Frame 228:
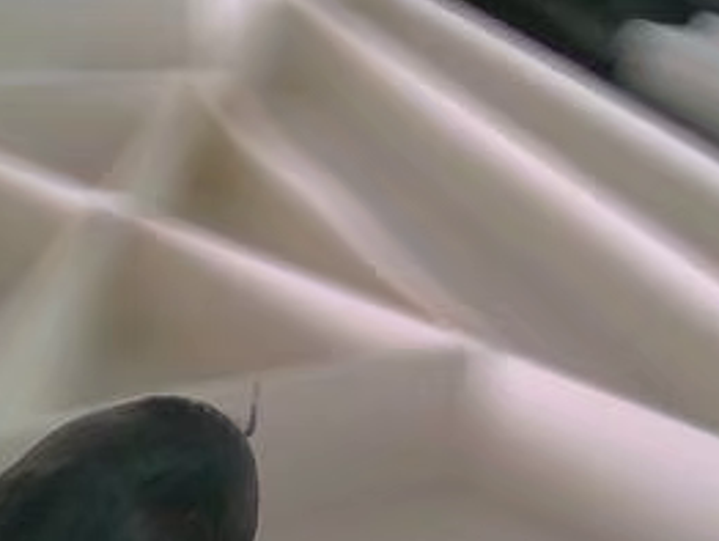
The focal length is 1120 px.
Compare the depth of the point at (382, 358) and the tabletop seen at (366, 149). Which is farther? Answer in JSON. {"result": "tabletop seen at (366, 149)"}
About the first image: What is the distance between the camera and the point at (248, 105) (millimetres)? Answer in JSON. {"result_mm": 406}
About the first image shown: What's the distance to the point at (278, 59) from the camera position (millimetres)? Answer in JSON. {"result_mm": 439}
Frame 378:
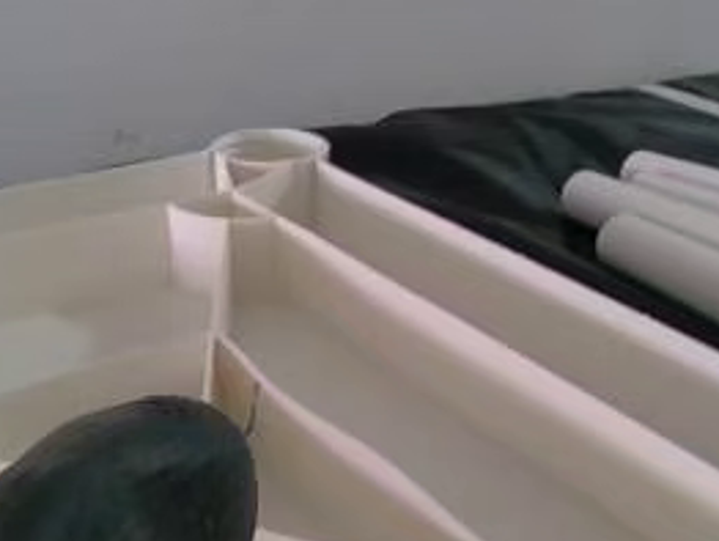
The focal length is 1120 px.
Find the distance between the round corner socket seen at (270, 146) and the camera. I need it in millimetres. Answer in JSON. {"result_mm": 563}
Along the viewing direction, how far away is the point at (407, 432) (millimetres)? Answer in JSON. {"result_mm": 352}
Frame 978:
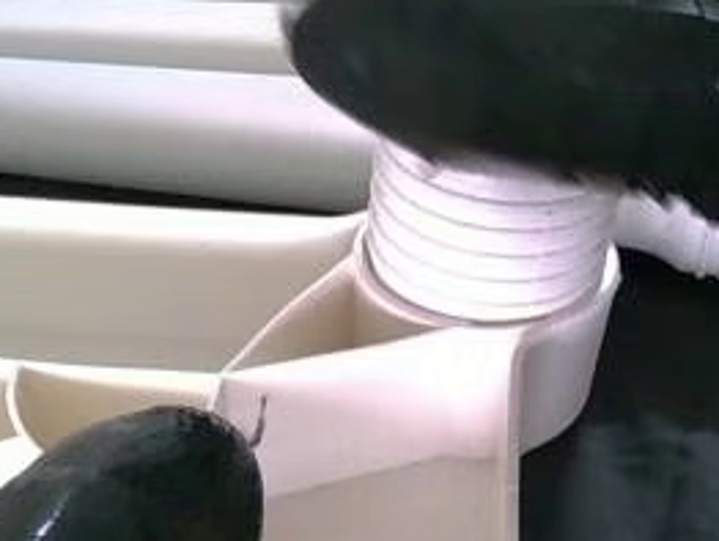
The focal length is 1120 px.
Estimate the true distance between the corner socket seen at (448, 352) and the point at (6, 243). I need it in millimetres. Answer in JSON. {"result_mm": 115}
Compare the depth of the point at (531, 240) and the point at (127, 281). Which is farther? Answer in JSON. {"result": "point at (127, 281)"}
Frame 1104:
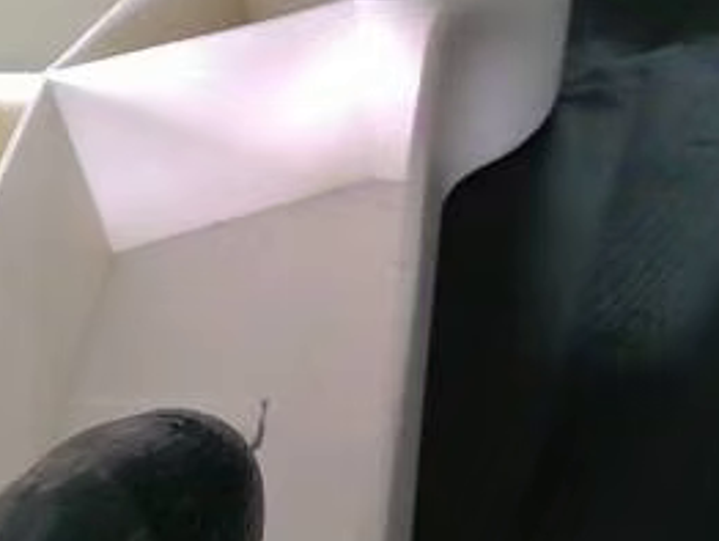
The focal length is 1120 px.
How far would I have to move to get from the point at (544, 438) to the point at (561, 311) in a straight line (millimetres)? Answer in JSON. {"result_mm": 29}
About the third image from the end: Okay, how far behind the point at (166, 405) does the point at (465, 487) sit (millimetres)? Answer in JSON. {"result_mm": 229}
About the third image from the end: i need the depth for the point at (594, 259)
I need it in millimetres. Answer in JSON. {"result_mm": 490}
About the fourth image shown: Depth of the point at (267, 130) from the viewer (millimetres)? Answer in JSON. {"result_mm": 198}
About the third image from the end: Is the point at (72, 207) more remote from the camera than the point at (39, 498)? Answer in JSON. {"result": true}
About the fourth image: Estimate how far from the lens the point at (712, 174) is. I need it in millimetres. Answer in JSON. {"result_mm": 212}
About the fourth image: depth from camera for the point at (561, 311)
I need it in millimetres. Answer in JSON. {"result_mm": 192}
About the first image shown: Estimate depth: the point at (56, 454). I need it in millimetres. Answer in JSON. {"result_mm": 81}
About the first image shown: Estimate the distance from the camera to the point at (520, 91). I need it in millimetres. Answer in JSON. {"result_mm": 393}
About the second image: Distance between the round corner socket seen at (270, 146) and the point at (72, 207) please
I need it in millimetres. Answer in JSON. {"result_mm": 114}
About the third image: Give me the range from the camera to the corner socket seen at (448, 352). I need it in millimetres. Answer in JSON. {"result_mm": 208}
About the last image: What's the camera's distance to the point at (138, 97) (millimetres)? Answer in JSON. {"result_mm": 189}
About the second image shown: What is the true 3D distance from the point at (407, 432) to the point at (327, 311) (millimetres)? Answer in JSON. {"result_mm": 85}
